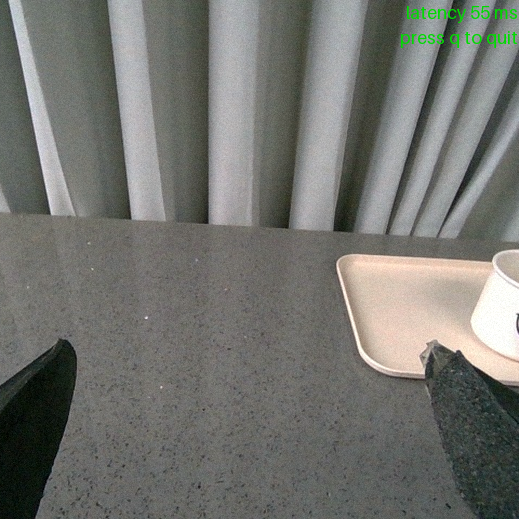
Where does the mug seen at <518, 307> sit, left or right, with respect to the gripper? right
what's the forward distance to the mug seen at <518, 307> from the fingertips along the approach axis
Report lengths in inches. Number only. 9.6
